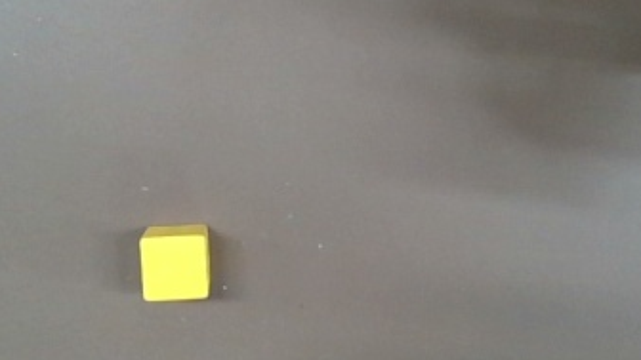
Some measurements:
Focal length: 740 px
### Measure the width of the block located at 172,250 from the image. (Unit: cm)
around 5.0 cm

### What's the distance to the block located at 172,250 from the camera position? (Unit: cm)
around 55.8 cm

